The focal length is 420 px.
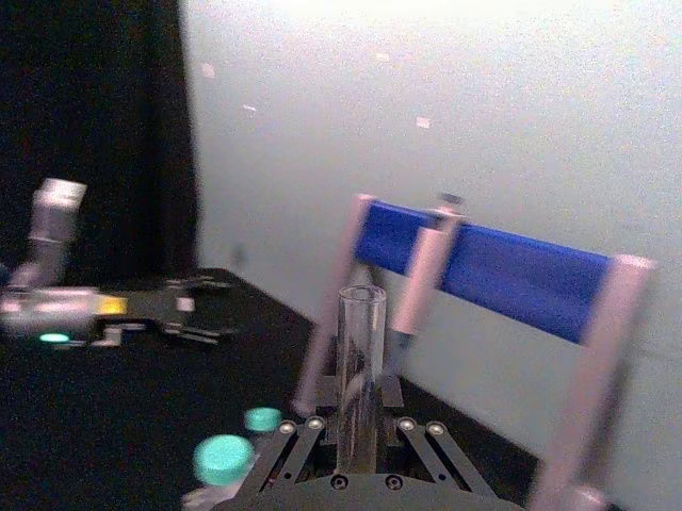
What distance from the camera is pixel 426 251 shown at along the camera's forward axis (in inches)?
14.95

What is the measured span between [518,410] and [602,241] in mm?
222

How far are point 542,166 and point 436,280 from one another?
0.17 metres

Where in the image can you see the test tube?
(360, 340)

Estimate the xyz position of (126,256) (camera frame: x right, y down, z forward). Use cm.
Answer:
(-52.4, 0.1, 103.1)

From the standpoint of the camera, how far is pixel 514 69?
439 millimetres

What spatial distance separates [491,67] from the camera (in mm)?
458

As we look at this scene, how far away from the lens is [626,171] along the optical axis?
37.9 centimetres

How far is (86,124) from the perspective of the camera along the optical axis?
2.978ft

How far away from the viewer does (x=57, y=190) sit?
359 millimetres

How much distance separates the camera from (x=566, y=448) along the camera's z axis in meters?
0.30

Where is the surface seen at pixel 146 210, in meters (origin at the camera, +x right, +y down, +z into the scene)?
(-0.476, -0.113, 1.037)

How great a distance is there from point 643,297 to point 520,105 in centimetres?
23.9

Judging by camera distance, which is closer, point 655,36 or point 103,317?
point 655,36

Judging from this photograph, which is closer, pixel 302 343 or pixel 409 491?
pixel 409 491

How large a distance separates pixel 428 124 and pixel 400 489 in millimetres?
496

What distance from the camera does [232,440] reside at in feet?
0.98

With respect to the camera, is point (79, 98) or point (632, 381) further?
point (79, 98)
